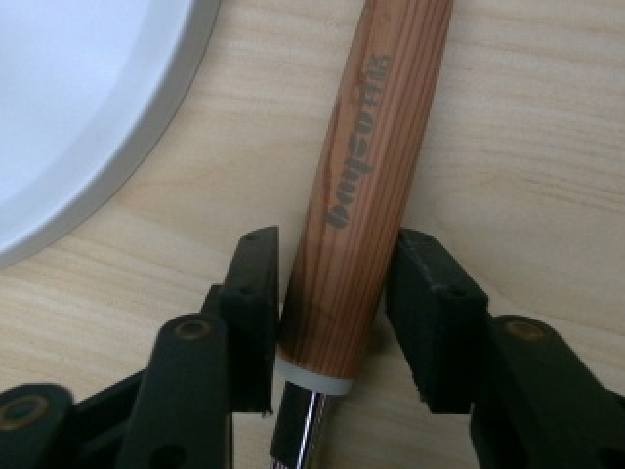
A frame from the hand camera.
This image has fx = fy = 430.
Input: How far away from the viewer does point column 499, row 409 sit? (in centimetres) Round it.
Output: 6
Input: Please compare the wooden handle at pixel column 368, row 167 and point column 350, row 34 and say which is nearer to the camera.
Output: wooden handle at pixel column 368, row 167
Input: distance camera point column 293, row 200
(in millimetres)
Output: 115
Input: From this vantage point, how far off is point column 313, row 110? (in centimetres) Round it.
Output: 11
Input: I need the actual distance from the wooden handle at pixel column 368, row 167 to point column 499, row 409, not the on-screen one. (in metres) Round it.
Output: 0.05
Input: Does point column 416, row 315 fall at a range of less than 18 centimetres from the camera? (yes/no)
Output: yes
